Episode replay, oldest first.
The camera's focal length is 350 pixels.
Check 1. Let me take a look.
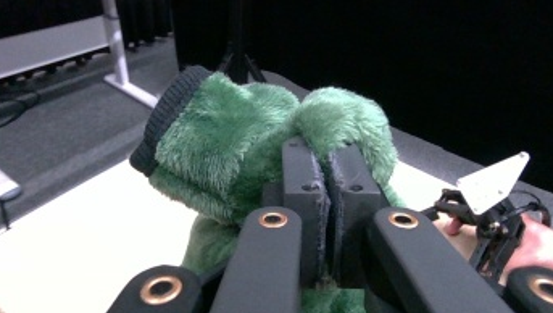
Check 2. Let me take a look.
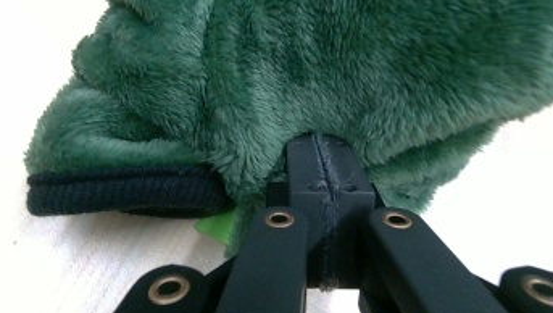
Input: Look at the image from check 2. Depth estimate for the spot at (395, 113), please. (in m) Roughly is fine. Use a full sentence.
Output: The distance between the lens and the spot at (395, 113) is 0.1 meters.
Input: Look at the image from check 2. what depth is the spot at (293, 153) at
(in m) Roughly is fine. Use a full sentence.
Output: Seen from the camera, the spot at (293, 153) lies at a depth of 0.1 meters.
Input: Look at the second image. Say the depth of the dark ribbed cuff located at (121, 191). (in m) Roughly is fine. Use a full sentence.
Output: The range from the camera to the dark ribbed cuff located at (121, 191) is 0.1 meters.
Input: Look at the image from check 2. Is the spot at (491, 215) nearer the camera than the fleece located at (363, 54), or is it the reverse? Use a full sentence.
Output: Comparing how far the spot at (491, 215) and the fleece located at (363, 54) are from the camera, the nearer is the fleece located at (363, 54).
